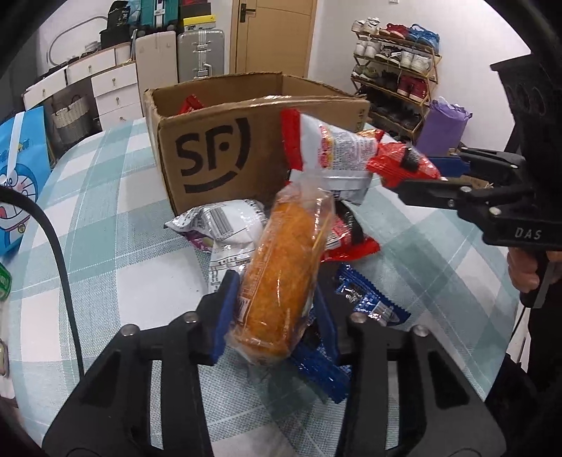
Give me the range from the camera to the silver bag at x=218, y=225. 17.0 centimetres
Pick the nearer of the surface at x=148, y=147 and the red packet at x=348, y=239. the red packet at x=348, y=239
Distance, the silver bag at x=218, y=225 to the SF cardboard box at x=225, y=158? 5.8 centimetres
Could you figure out which of the SF cardboard box at x=225, y=158 and the surface at x=384, y=197 is farther away? the surface at x=384, y=197
Estimate how far the red packet at x=348, y=239 lies from the surface at x=188, y=218 in the physical scene. 14.6 centimetres
